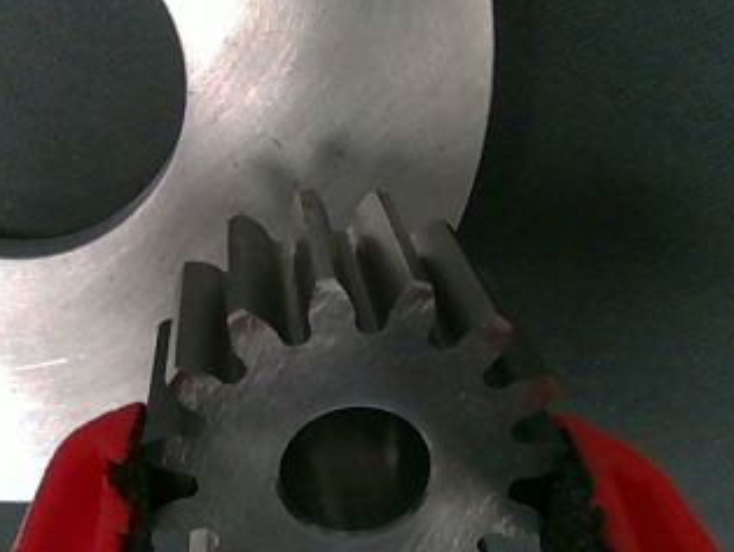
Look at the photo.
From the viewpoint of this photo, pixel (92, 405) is 13.7 centimeters away.
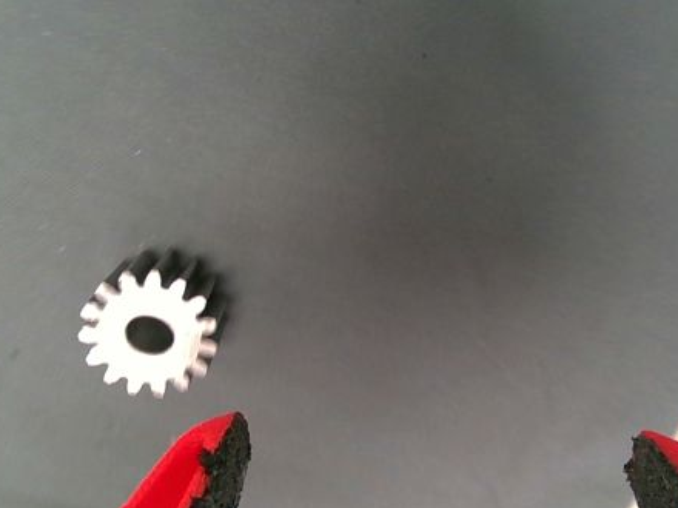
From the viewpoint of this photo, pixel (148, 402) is 22.2 centimeters away.
